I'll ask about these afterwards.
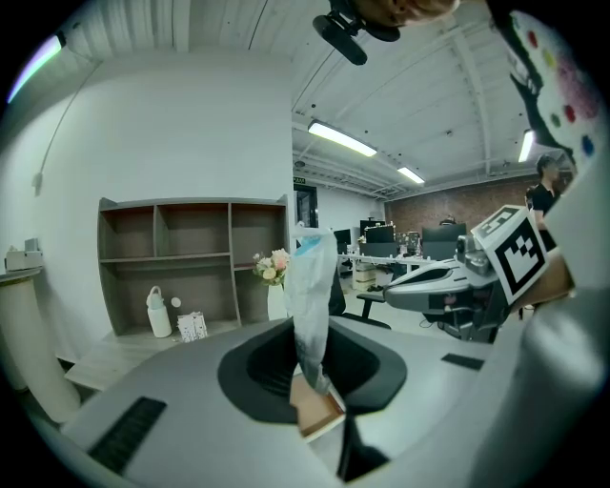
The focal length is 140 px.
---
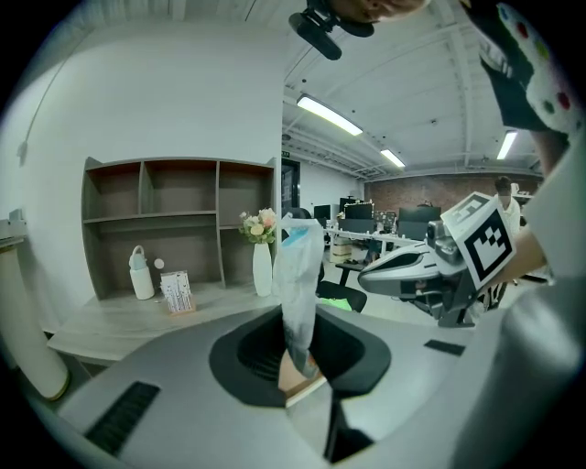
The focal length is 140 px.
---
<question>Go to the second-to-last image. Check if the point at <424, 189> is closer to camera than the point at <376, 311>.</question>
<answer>no</answer>
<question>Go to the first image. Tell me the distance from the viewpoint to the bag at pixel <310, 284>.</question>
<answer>0.08 m or so.</answer>
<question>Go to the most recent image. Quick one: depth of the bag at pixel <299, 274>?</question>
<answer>It's 0.08 m away.</answer>
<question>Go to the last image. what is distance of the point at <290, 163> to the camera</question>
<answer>About 3.60 m from the camera.</answer>
